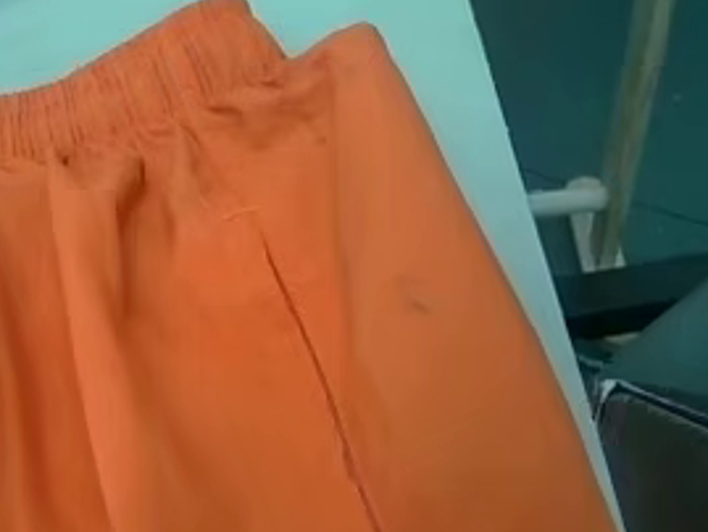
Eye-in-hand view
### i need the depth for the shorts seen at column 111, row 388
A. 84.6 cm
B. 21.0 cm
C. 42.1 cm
B

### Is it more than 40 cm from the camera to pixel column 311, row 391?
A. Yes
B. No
B

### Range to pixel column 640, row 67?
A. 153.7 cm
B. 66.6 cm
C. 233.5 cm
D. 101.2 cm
D

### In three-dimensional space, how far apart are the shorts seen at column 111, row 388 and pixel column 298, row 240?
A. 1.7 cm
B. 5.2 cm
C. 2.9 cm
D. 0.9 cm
B

